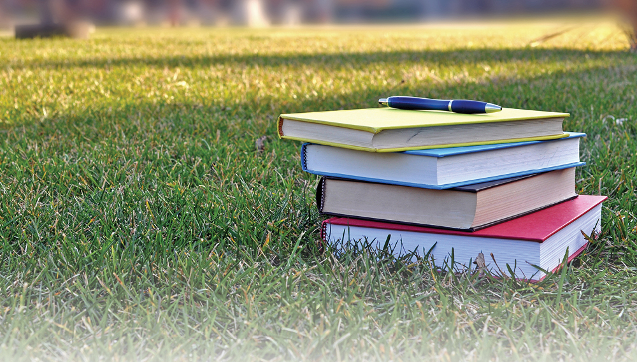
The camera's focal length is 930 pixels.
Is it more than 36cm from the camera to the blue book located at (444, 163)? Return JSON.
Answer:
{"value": true}
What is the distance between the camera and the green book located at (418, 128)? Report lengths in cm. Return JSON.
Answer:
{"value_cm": 86}
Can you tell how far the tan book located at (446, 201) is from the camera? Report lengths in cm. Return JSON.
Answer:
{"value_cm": 86}
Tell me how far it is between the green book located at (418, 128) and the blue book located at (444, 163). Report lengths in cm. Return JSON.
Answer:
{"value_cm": 4}
